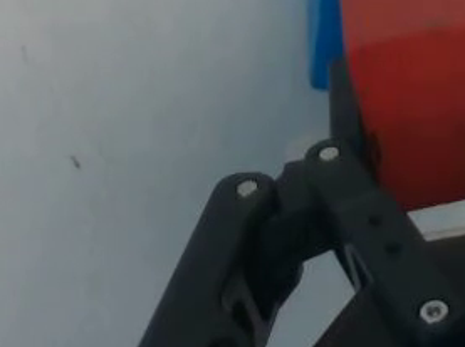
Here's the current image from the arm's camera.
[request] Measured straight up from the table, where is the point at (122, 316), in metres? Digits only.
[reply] 0.00
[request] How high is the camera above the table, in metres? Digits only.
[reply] 0.30
